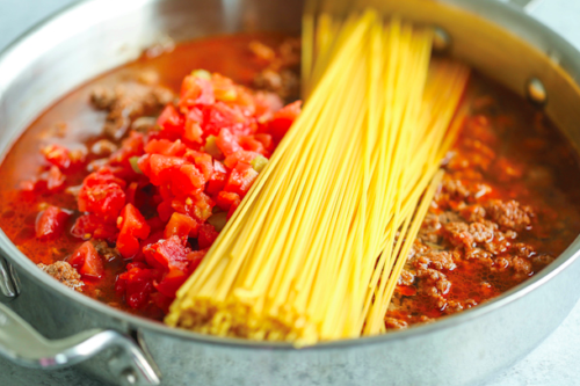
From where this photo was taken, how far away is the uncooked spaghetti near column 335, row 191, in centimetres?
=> 45
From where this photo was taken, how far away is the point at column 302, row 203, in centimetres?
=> 44
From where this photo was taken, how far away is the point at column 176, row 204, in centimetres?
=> 46
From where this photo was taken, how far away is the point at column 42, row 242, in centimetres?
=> 48
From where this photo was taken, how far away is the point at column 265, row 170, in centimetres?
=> 46
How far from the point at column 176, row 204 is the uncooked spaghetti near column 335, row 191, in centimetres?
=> 8
